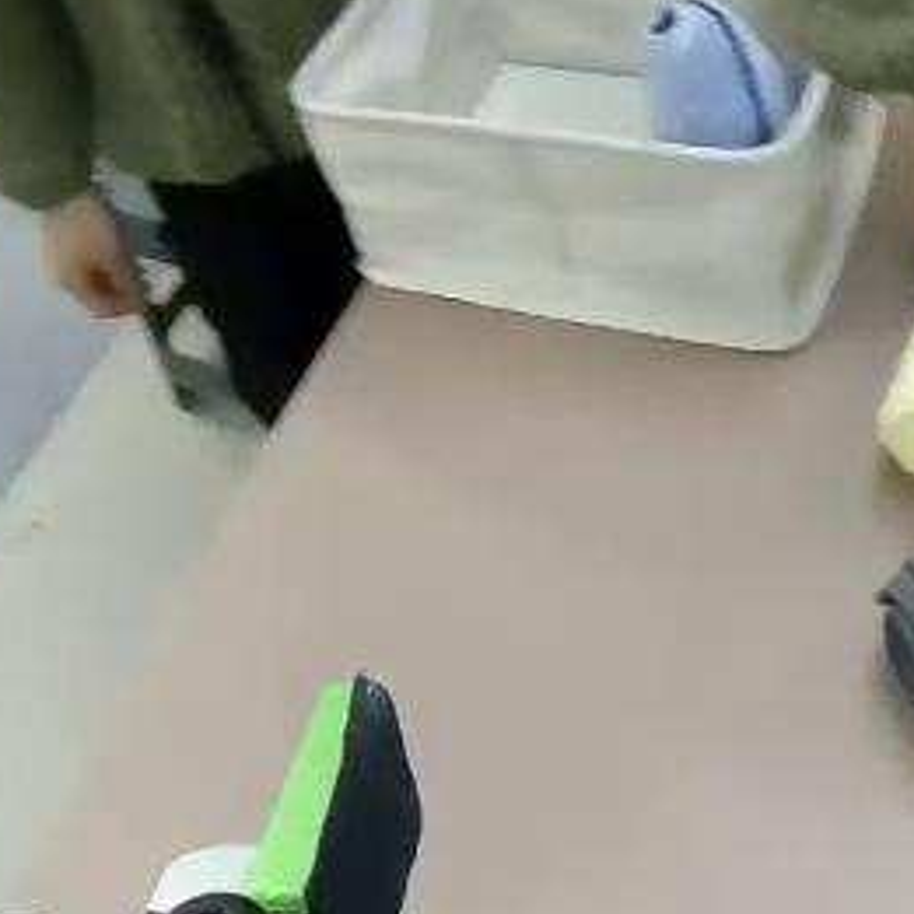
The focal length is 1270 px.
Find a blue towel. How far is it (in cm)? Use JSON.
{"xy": [726, 96], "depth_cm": 60.0}
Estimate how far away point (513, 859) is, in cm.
51.4
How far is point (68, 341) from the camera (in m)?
2.05
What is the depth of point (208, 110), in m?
0.81
